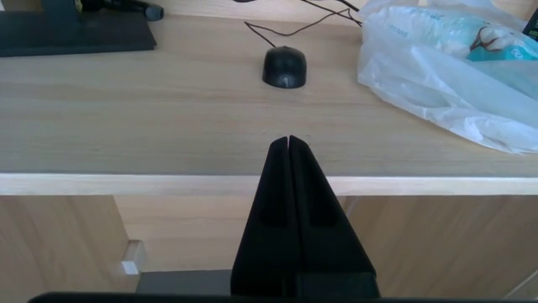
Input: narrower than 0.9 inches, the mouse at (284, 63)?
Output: no
